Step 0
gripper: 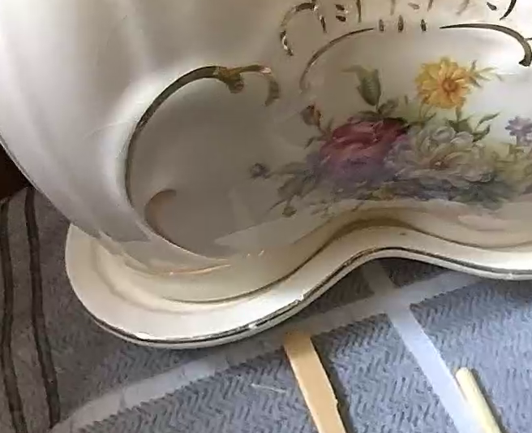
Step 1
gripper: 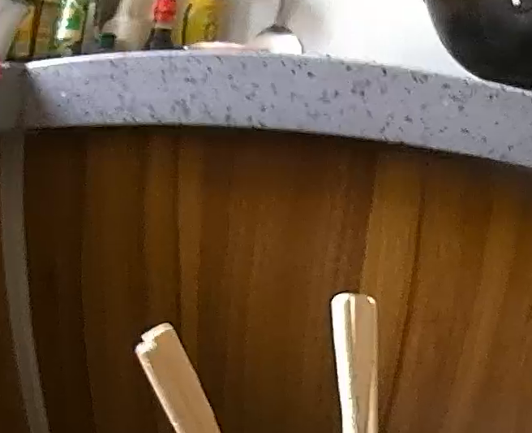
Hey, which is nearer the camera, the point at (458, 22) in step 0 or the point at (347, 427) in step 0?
the point at (458, 22) in step 0
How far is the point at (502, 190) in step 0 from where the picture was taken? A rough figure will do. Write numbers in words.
eleven centimetres
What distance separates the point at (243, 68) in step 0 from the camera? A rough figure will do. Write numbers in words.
eight centimetres
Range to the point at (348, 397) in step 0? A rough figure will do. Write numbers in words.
thirteen centimetres
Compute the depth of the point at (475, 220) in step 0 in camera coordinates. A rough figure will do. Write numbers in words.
twelve centimetres
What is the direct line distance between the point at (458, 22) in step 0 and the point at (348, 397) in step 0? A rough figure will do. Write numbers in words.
ten centimetres
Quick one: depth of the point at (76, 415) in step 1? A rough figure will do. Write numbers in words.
thirty-six centimetres
